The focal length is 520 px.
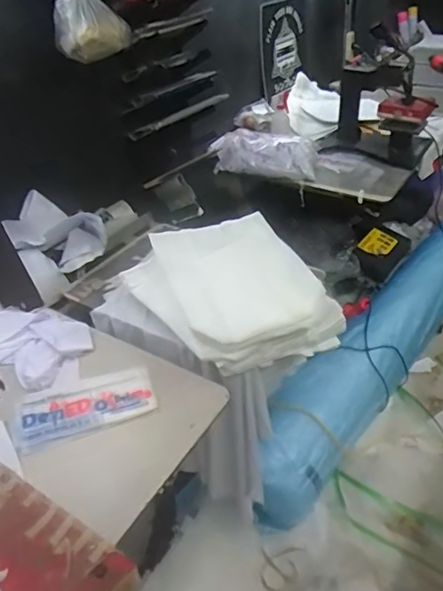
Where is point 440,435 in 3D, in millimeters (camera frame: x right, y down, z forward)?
(773, 491, 1834)

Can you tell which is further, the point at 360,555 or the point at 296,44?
the point at 296,44

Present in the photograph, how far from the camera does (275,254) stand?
4.113ft

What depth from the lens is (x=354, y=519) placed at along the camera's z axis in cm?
160.1

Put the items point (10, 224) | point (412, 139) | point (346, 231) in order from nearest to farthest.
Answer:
point (10, 224) < point (412, 139) < point (346, 231)

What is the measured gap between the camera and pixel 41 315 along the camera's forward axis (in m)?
1.212

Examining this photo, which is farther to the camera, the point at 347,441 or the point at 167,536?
the point at 347,441

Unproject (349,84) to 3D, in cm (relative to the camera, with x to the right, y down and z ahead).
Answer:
(47.5, -78.5, 186.8)

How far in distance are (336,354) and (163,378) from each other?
0.955 metres

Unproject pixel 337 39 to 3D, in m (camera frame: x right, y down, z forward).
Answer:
(0.569, -1.256, 2.448)

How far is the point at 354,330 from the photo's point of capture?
1.933 m

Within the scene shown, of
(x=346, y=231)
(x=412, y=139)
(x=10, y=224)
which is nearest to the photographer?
(x=10, y=224)

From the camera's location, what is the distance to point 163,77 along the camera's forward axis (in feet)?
4.945

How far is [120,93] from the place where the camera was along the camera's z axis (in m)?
1.418

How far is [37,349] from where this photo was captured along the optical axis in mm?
1157

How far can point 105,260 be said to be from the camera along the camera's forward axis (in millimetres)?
1436

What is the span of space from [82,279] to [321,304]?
0.633 metres

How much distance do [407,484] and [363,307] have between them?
657 millimetres

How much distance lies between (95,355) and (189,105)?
33.88 inches

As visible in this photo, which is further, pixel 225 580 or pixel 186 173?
pixel 186 173

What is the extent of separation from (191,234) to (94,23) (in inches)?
21.08

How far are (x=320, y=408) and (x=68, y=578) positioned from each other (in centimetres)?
119.9

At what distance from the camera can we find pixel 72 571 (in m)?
0.647
